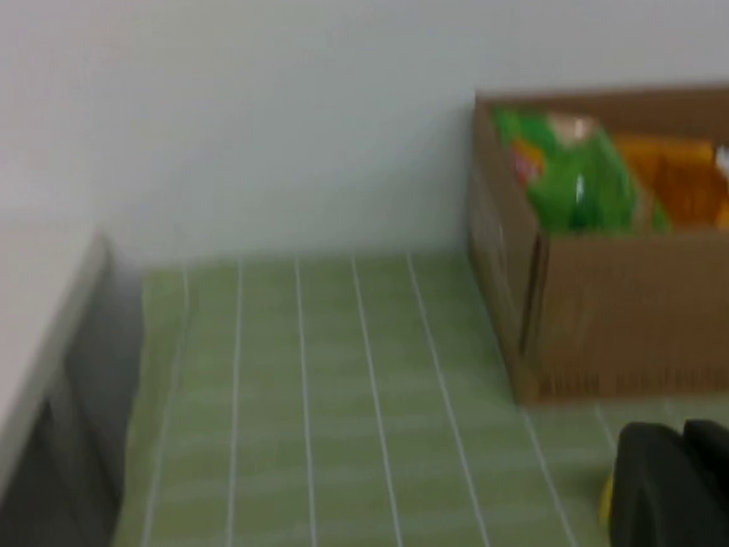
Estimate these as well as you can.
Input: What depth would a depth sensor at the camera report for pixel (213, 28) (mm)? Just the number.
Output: 573
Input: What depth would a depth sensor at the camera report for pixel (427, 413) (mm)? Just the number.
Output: 531
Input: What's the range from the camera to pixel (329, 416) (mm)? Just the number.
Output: 530
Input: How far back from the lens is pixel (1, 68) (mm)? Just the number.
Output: 585
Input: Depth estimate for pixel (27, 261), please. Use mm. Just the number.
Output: 635
